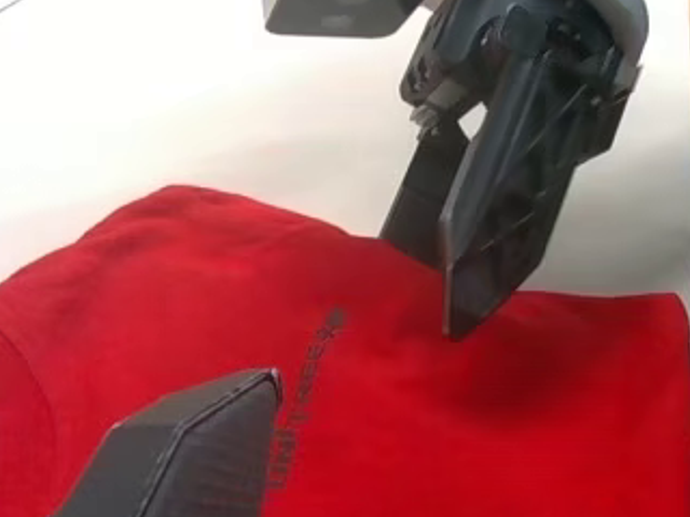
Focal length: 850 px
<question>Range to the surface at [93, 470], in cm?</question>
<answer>7.4</answer>
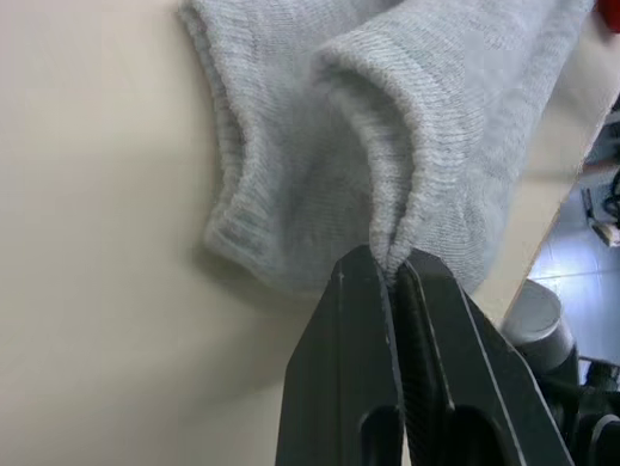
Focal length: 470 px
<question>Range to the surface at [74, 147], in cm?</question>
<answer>10.0</answer>
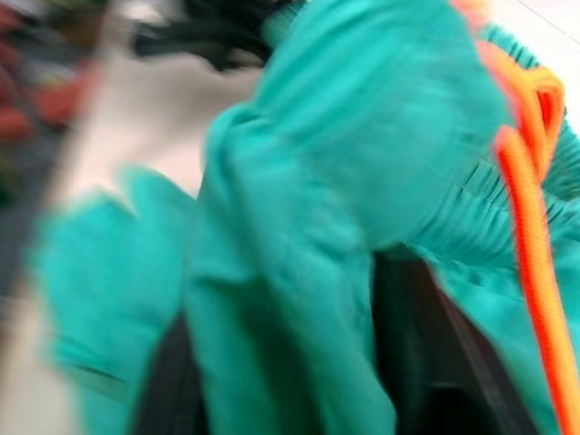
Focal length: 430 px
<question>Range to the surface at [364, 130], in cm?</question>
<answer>6.9</answer>
